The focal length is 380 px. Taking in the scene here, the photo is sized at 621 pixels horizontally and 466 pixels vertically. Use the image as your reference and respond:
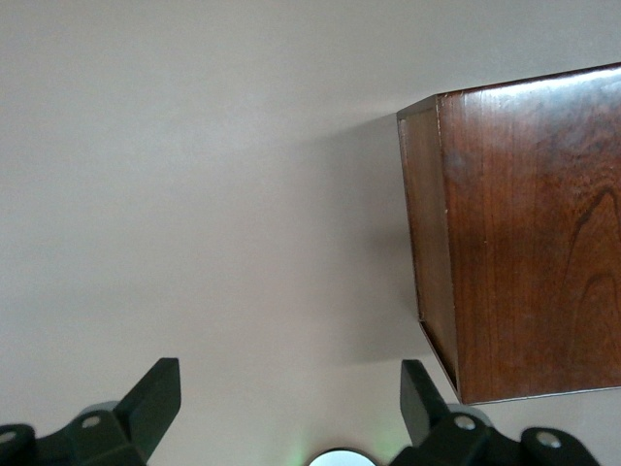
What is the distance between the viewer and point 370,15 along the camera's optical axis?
0.532 m

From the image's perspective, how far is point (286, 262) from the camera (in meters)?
0.623

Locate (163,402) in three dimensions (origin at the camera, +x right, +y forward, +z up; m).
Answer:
(-0.054, 0.134, -0.059)

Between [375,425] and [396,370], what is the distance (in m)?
0.121

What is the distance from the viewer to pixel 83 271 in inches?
25.21

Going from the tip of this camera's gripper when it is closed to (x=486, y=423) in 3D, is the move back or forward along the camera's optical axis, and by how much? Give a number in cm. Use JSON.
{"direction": "back", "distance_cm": 4.9}

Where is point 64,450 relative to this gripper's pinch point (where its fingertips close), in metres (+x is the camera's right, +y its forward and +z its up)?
(-0.055, -0.066, 0.006)

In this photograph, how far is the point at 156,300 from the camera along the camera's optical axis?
2.127 feet

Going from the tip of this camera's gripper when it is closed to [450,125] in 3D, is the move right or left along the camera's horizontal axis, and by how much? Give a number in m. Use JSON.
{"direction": "right", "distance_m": 0.143}

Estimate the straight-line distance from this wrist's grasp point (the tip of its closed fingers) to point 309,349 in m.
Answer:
0.512

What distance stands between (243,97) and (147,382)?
1.681 ft

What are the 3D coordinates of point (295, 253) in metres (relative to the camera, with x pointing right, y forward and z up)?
(-0.030, 0.619, -0.027)

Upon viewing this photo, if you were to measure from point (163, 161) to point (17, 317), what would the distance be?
0.399 metres

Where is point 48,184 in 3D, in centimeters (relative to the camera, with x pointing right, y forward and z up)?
(-43.3, 60.8, 8.5)

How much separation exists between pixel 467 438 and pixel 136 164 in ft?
2.019

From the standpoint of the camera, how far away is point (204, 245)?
622 mm

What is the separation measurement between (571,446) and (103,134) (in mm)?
666

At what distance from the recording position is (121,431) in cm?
10.2

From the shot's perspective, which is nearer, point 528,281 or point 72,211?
point 528,281

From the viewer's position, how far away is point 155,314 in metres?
0.654

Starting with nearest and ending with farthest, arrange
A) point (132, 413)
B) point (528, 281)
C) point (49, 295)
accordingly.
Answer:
1. point (132, 413)
2. point (528, 281)
3. point (49, 295)

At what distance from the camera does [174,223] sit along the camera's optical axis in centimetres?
61.5

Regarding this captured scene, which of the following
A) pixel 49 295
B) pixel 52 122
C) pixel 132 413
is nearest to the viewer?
pixel 132 413

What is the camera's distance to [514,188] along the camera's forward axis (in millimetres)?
373

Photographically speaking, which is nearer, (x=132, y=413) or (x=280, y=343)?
(x=132, y=413)

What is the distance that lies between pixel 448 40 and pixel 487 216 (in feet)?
0.998
